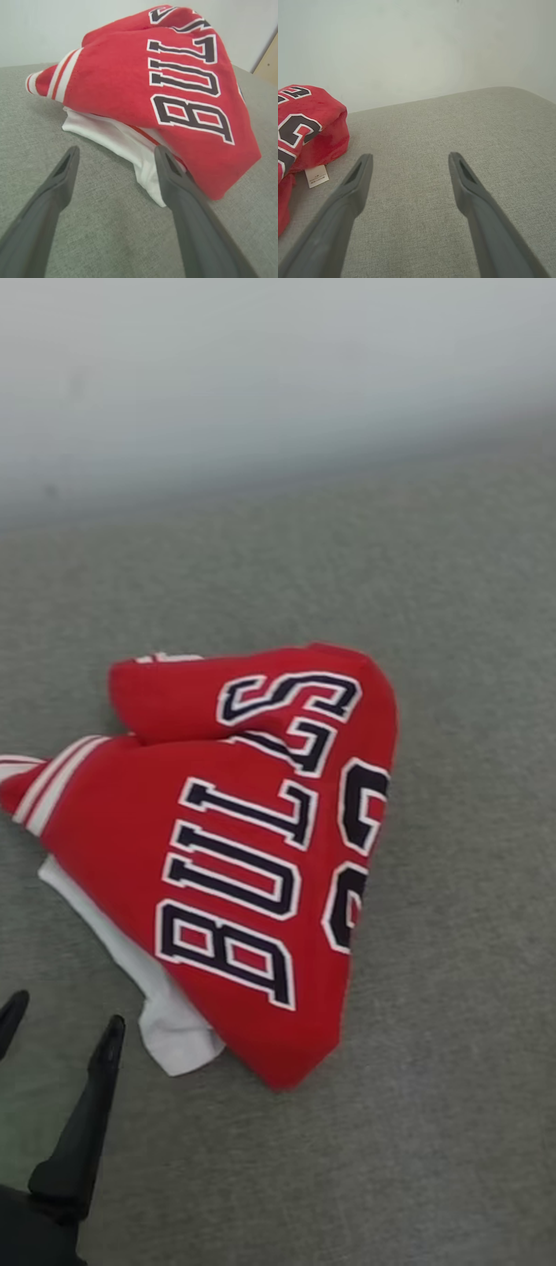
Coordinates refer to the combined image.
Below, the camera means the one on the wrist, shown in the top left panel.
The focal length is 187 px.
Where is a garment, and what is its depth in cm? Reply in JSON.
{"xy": [153, 88], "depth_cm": 14.2}
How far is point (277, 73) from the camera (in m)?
1.009
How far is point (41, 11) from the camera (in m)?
0.411
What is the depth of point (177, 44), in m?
0.160
